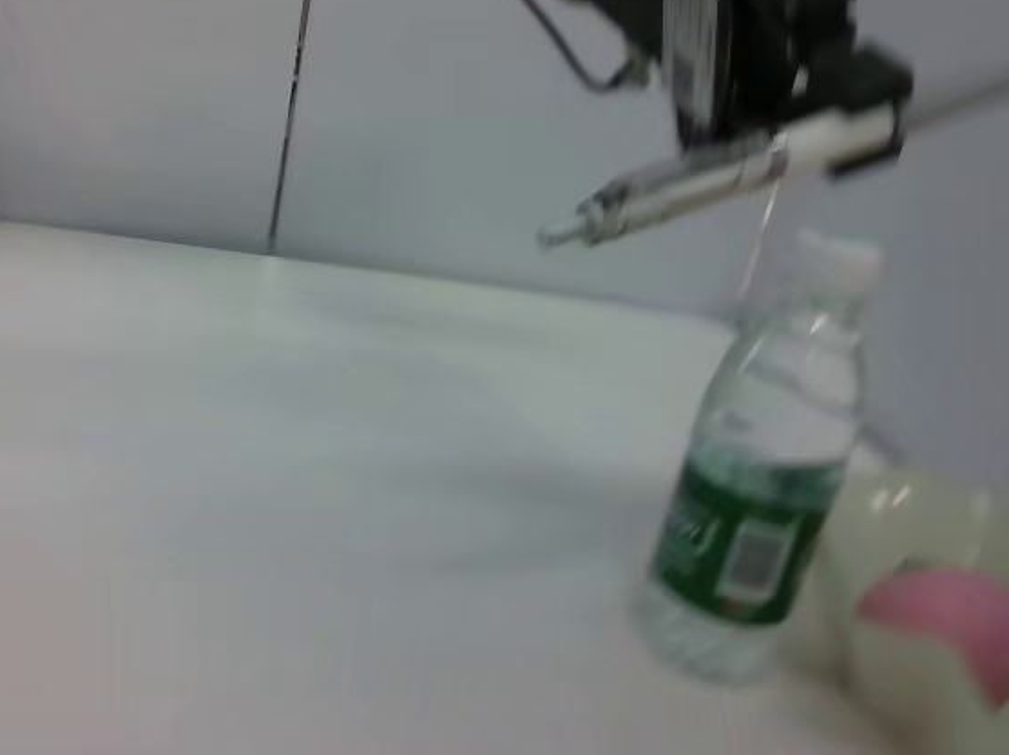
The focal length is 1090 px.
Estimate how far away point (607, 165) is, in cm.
88.4
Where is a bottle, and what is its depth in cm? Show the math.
Pixel: (778, 428)
Edges: (695, 675), (839, 242)
Size in the image = sqrt((839 - 695)^2 + (675 - 242)^2) = 456 px
Actual size ≈ 18.1 cm
Depth = focal length * actual size / size in the image = 1090 * 18.1 / 456 = 43.3 cm
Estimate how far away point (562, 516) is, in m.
0.55
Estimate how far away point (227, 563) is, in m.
0.45
